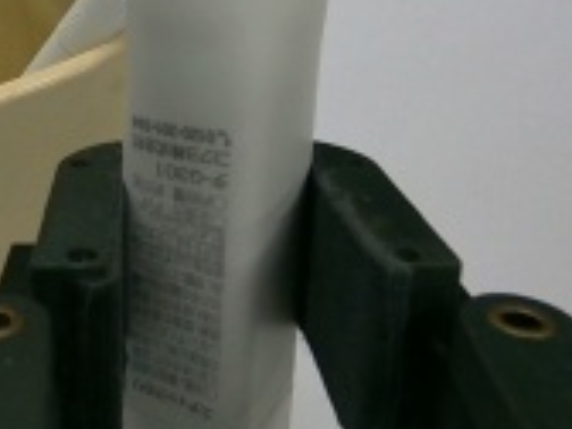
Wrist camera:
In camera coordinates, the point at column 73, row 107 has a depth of 164 mm.
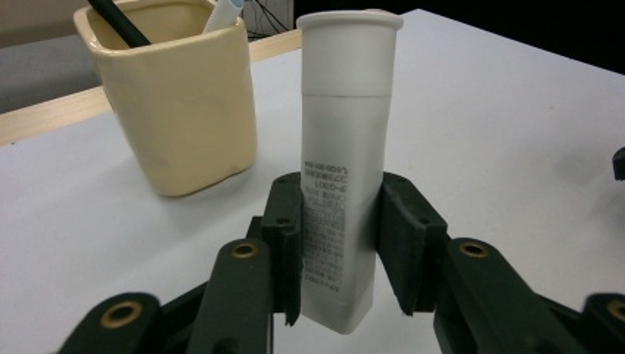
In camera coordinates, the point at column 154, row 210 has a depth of 229 mm.
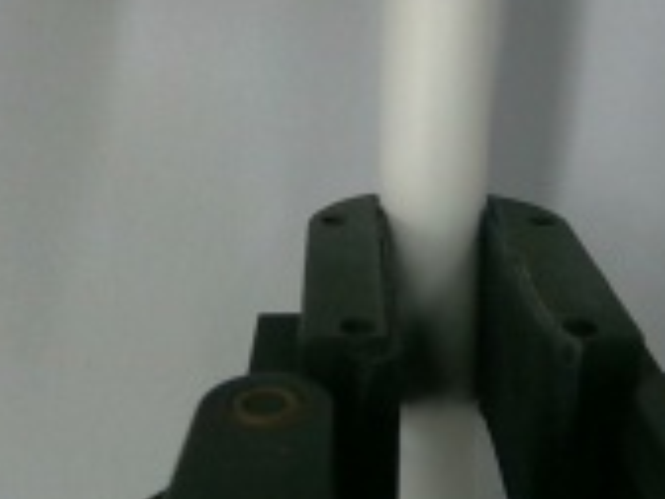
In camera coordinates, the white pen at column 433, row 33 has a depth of 89 mm.
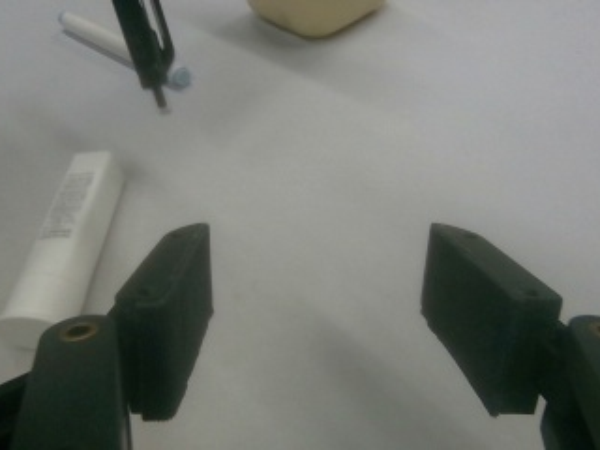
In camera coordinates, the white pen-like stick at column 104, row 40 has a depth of 276 mm.
